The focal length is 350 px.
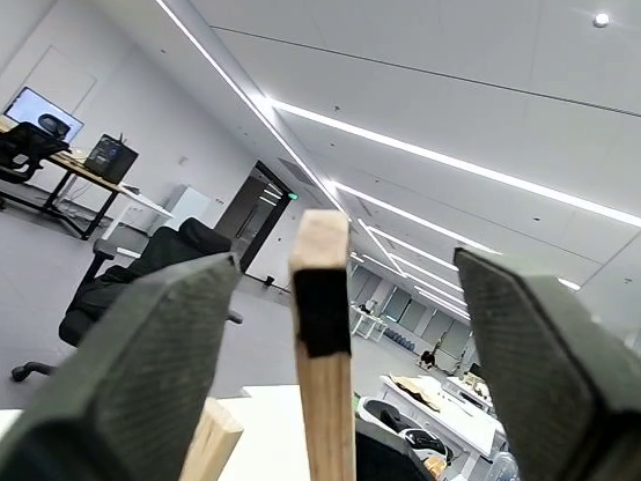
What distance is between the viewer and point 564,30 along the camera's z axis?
1.809 m

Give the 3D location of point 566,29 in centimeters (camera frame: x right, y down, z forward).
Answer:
(125.5, -107.9, 179.8)

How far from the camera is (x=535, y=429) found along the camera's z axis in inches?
2.36

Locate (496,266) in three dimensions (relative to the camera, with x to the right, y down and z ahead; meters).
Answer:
(0.038, 0.006, 0.075)

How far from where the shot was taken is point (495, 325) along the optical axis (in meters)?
0.074

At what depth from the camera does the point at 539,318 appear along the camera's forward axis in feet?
0.197

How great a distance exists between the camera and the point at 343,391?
78 millimetres

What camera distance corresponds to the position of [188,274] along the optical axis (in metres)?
0.068

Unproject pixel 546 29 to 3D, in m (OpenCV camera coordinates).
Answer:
(1.187, -1.110, 1.854)

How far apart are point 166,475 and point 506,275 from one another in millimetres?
74

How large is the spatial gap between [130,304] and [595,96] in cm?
265.8

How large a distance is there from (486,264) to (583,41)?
2399 mm

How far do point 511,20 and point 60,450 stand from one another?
246.3cm

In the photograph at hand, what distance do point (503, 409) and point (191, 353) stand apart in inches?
2.48

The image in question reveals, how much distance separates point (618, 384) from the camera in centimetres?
4.8

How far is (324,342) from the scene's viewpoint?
0.076 meters

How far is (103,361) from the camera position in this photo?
5.2 centimetres
